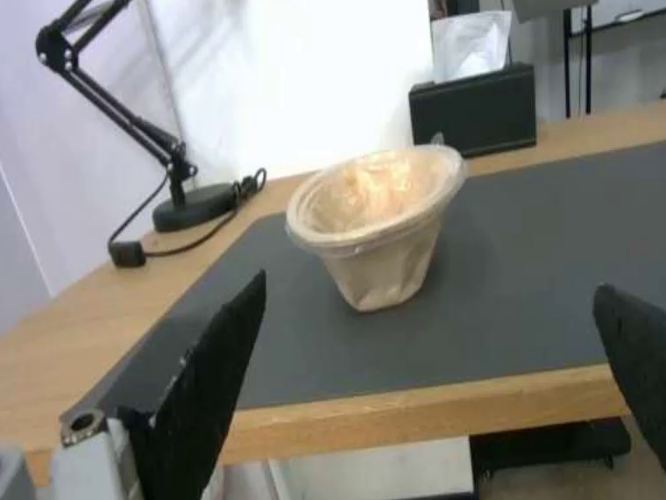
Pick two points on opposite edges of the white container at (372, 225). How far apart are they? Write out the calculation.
Physical size: about 13.9 cm
Edges: (326, 266), (457, 152)
Apparent size = sqrt((457 - 326)^2 + (266 - 152)^2) = 174 px
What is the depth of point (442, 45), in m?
0.692
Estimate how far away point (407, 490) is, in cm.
122.0
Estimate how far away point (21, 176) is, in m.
0.936
